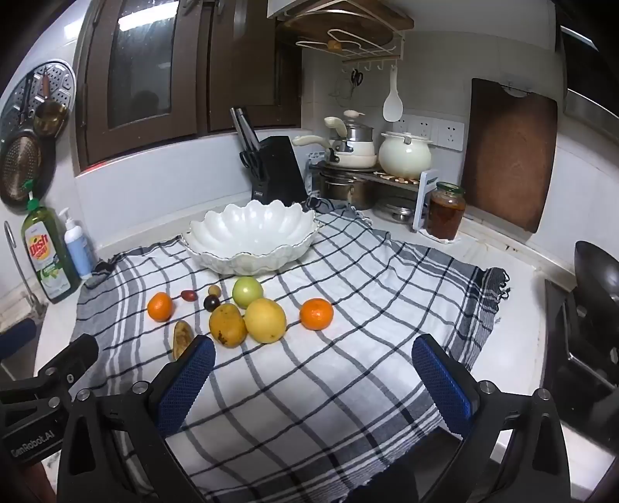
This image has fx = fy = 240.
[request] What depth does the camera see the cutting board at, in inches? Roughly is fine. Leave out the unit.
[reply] 19
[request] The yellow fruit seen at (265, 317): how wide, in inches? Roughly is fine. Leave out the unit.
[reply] 2
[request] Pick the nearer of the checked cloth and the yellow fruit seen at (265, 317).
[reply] checked cloth
